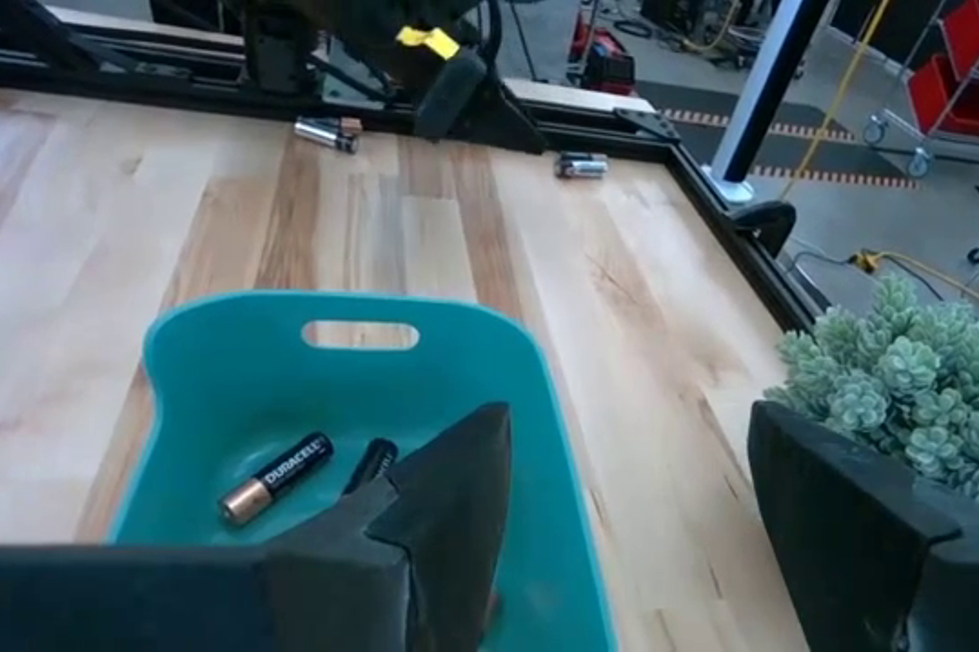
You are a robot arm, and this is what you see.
What's the hand-relative offset to the copper-topped Duracell battery at (242, 505)?
A: right by 14.2 cm, down by 9.3 cm, forward by 9.7 cm B: right by 14.2 cm, up by 9.3 cm, forward by 9.7 cm C: left by 14.2 cm, up by 9.3 cm, forward by 9.7 cm D: left by 14.2 cm, down by 9.3 cm, forward by 9.7 cm
D

Align with the plant: left or right?
A: right B: left
A

Would a 5.4 cm advance of the TCP along its approach vector fall short of the plant?
A: Yes B: No
A

